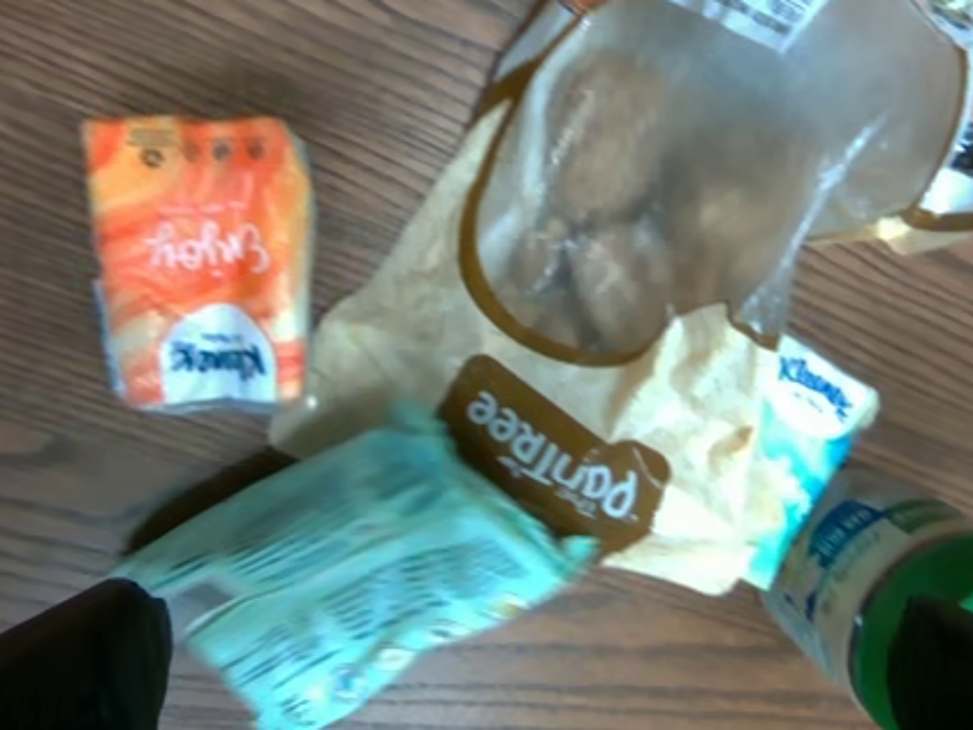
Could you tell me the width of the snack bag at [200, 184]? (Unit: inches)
Somewhere near 2.1in.
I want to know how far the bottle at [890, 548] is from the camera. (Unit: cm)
Roughly 21.4cm from the viewpoint.
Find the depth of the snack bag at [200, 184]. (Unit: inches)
7.4in.
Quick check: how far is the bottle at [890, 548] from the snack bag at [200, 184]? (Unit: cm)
About 21.2cm.
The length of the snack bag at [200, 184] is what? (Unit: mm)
74mm.
